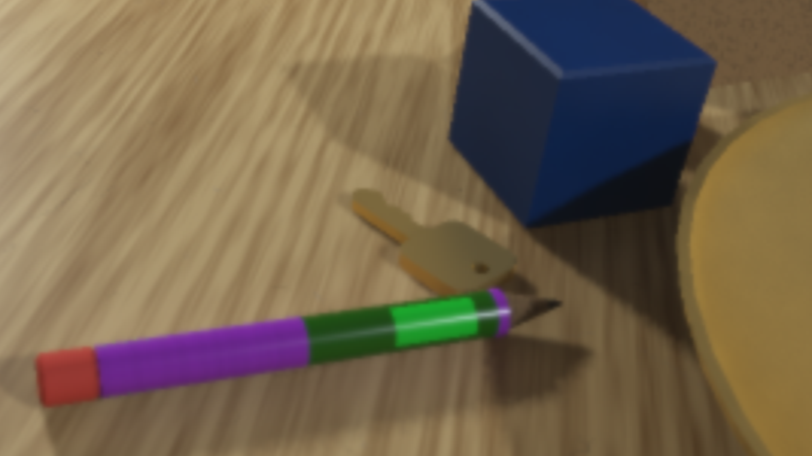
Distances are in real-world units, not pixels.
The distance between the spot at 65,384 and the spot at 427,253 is 0.087 m.
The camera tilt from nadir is 56 degrees.
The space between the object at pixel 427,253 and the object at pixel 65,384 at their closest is 0.005 m.
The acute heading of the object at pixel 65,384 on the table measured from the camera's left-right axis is 21 degrees.
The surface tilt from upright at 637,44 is 90 degrees.
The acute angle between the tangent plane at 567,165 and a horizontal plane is 90 degrees.
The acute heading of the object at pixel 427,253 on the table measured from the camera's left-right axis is 44 degrees.
